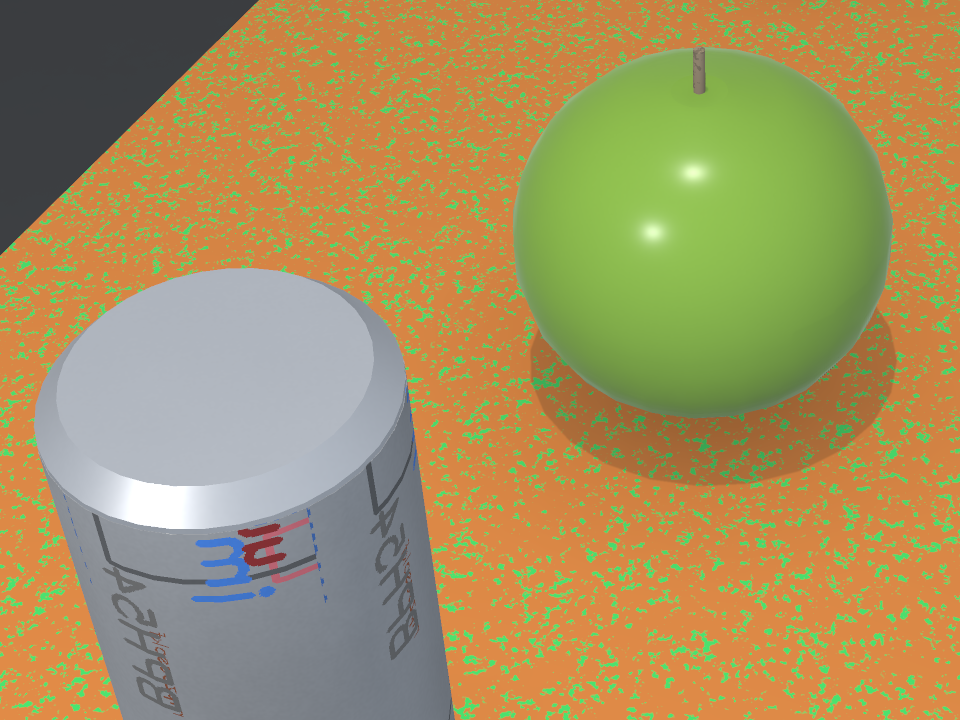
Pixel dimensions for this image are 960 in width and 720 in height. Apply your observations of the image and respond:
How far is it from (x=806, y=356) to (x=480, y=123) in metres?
0.156

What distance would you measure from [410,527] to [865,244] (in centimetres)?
16.4

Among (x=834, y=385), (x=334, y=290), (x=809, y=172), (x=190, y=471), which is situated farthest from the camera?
(x=834, y=385)

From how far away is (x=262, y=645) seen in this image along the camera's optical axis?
0.290 metres

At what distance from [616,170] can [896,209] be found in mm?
121

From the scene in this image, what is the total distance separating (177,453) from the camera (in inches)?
10.96

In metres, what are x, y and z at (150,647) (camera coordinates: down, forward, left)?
(0.041, 0.294, 0.047)

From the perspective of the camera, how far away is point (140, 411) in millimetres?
285

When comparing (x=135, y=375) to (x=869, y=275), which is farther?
(x=869, y=275)

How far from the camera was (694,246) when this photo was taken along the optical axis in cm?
41.4

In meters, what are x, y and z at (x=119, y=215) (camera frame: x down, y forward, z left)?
(-0.038, 0.538, 0.094)

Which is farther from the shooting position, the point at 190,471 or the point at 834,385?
the point at 834,385

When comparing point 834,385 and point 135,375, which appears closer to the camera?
point 135,375

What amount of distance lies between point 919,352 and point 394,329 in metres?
0.124

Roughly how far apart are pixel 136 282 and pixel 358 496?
0.815 feet

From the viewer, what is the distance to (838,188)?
0.422 meters

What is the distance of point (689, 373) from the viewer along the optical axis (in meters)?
0.427

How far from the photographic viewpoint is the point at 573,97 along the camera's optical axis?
17.78 inches

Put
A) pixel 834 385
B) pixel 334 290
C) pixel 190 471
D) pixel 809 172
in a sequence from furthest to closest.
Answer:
pixel 834 385, pixel 809 172, pixel 334 290, pixel 190 471

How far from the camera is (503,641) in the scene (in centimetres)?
42.3

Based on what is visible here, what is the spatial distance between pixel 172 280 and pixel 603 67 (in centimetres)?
28.5

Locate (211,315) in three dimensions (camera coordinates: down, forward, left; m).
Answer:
(-0.006, 0.299, 0.039)

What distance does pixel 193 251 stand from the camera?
0.525 m
